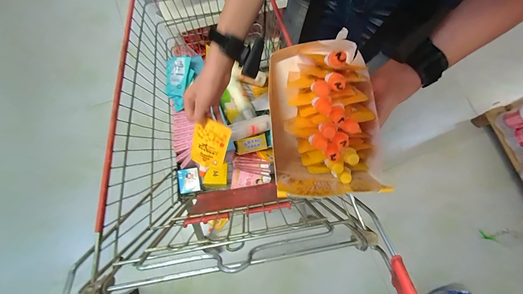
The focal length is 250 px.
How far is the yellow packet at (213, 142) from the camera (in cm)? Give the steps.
Endpoints: (209, 118), (209, 168)
Actual size ≈ 9.9 cm
Size in pixels = 168 − 118 = 50 px
Distance = focal length × actual size / size in pixels = 250 × 9.9 / 50 = 49.5 cm
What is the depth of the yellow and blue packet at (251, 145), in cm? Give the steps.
Endpoints: (235, 149), (266, 141)
Actual size ≈ 9.0 cm
Size in pixels = √((266 − 235)² + (149 − 141)²) = 32 px
Distance = focal length × actual size / size in pixels = 250 × 9.0 / 32 = 70.3 cm
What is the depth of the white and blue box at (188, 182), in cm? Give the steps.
Endpoints: (187, 168), (190, 193)
Actual size ≈ 7.4 cm
Size in pixels = √((190 − 187)² + (193 − 168)²) = 25 px
Distance = focal length × actual size / size in pixels = 250 × 7.4 / 25 = 74.0 cm
